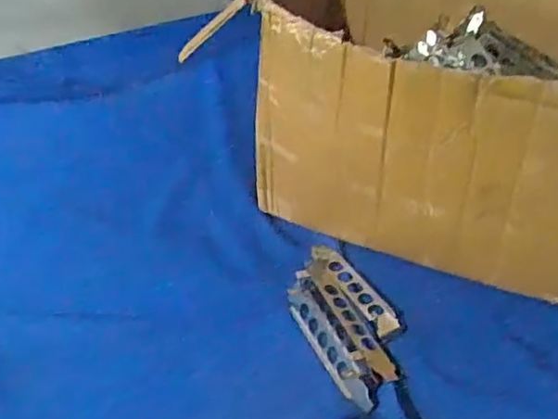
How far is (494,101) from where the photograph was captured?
0.412m

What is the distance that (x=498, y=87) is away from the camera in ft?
1.330

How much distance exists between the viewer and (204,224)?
1.914 feet

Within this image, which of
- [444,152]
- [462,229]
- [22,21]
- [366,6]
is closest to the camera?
[444,152]

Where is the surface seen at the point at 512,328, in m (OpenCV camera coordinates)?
(0.180, 0.092, 0.485)

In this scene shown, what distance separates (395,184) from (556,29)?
211 mm

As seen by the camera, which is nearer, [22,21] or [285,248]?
[285,248]

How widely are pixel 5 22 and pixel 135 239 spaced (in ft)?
2.203

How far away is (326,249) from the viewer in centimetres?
56.2

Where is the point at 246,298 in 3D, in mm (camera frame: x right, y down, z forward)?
(-26, 71, 522)

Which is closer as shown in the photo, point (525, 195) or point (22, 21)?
point (525, 195)

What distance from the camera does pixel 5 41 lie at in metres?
1.096

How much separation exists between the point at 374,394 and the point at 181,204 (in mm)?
260

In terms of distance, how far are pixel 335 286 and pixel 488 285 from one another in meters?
0.127

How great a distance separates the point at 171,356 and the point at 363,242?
0.181m

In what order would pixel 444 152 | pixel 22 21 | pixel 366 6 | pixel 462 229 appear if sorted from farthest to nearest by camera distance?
1. pixel 22 21
2. pixel 366 6
3. pixel 462 229
4. pixel 444 152

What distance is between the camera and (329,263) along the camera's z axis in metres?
0.544

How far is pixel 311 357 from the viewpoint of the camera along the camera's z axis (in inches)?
18.81

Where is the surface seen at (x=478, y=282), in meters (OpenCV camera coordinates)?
(0.166, 0.060, 0.525)

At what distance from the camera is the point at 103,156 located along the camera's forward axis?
2.228 feet

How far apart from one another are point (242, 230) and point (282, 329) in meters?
0.111

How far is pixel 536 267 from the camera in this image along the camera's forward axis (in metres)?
0.498
